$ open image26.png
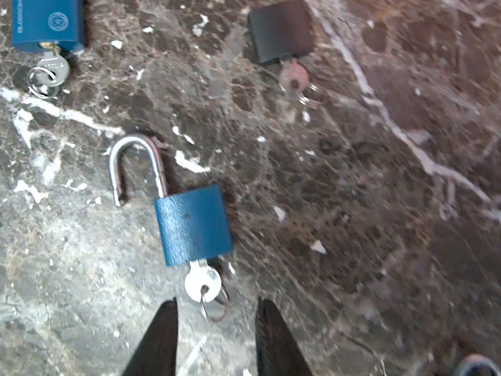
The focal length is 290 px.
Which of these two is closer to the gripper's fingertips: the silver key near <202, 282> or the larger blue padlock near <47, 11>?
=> silver key
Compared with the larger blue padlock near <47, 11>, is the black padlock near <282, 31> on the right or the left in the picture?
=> right
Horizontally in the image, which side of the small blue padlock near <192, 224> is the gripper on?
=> right
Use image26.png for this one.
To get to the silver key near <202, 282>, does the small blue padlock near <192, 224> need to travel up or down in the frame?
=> down
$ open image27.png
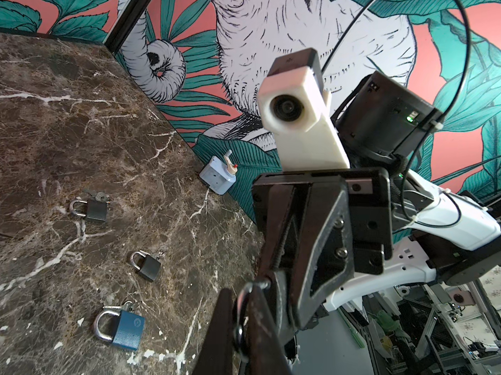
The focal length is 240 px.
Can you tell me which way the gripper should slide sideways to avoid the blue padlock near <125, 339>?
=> right
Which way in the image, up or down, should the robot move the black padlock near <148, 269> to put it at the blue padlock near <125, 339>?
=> down
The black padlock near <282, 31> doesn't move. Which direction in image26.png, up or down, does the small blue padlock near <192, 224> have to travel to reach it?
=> up
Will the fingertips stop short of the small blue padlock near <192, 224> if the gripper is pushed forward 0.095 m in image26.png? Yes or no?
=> no
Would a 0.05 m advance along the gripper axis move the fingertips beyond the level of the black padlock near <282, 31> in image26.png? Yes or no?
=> no
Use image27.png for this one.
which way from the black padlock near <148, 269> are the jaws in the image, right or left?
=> right
